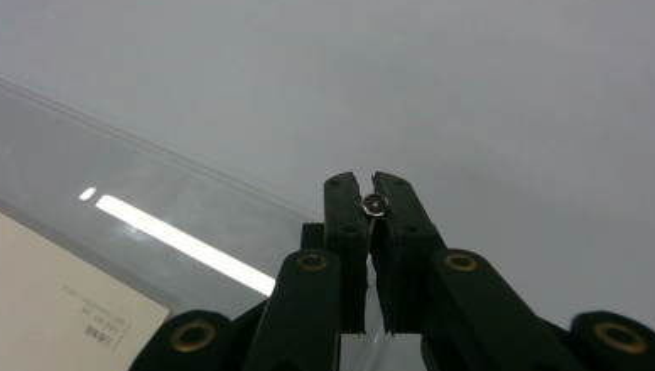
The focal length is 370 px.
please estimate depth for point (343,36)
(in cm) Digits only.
18.0
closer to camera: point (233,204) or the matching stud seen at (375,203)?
matching stud seen at (375,203)
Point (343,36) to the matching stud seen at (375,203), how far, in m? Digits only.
0.121
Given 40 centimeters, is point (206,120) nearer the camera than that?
Yep
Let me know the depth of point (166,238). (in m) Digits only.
0.147
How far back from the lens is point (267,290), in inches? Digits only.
5.4
